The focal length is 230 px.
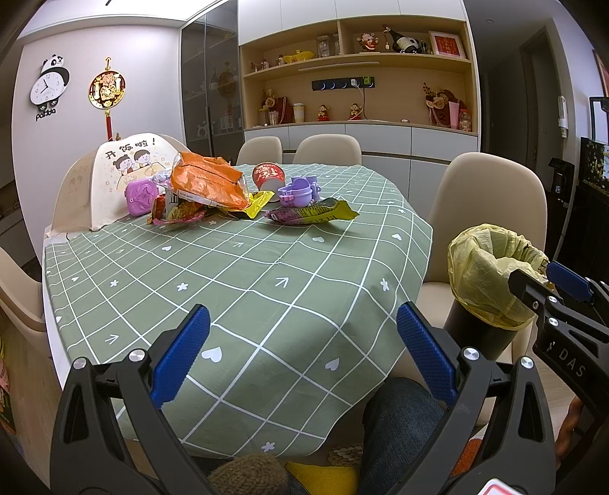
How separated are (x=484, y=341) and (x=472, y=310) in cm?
10.5

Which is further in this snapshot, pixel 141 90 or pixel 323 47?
pixel 141 90

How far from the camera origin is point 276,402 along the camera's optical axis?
0.154 metres

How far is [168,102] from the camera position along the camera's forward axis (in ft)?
5.724

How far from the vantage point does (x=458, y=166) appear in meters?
0.591

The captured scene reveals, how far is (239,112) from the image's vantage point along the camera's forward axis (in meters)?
1.655

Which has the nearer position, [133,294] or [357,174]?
[133,294]

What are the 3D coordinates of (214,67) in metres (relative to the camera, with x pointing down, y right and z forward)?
(-1.561, -0.789, 1.542)

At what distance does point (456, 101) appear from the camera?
1.092m

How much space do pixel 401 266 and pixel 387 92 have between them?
156.7 centimetres

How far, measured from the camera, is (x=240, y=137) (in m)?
1.764

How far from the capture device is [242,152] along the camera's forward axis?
5.046 ft

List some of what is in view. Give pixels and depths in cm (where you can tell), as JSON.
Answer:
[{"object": "green checked cloth", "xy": [243, 289], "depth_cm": 21.8}, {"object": "orange snack bag", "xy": [208, 181], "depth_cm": 36.4}, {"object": "folded mesh food cover", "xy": [113, 179]}, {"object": "purple box", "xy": [139, 196], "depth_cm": 44.5}, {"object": "purple-and-yellow wrapper", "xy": [310, 214], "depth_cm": 31.8}]

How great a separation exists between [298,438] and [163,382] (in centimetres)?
17.8

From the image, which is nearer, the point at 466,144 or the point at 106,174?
the point at 106,174

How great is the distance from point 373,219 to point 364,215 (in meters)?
0.021

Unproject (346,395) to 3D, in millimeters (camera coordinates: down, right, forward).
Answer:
(157, 45, 201)

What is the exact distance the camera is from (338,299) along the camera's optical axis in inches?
8.03
